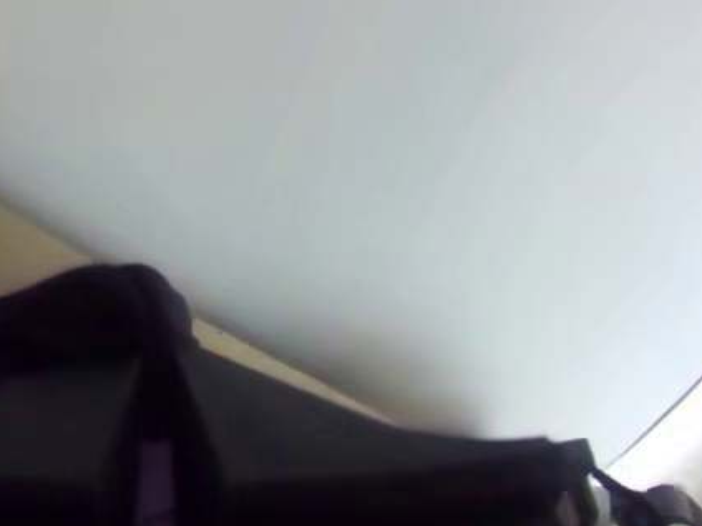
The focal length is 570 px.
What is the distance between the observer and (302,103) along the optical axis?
0.618m

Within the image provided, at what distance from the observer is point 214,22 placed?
547mm

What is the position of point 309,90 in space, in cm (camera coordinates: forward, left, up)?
(61.1, 4.0, 18.8)

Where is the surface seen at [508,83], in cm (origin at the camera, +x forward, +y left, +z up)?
(65.6, -20.2, 20.5)

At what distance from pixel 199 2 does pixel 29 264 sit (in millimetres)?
319

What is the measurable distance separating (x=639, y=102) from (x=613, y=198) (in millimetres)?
143

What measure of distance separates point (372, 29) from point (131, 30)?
0.853ft

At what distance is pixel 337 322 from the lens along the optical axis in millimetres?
801

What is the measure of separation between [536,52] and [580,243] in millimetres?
301

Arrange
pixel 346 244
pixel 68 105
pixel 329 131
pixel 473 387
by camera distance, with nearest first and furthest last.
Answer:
pixel 68 105 < pixel 329 131 < pixel 346 244 < pixel 473 387

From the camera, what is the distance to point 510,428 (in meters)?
1.033

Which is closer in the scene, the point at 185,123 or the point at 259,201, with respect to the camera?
the point at 185,123

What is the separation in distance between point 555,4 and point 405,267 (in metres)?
0.388

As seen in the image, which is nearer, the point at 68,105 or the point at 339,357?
the point at 68,105

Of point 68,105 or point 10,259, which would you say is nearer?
point 10,259

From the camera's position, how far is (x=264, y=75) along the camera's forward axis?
23.25 inches

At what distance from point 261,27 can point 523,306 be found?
56.1 cm

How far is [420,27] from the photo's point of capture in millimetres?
597

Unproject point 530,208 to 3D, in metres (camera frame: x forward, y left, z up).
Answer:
(0.761, -0.251, 0.067)

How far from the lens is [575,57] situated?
65.5cm

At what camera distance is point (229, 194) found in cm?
66.1

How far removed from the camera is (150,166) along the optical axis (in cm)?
61.9

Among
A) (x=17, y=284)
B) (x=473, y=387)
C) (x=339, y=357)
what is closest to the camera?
(x=17, y=284)
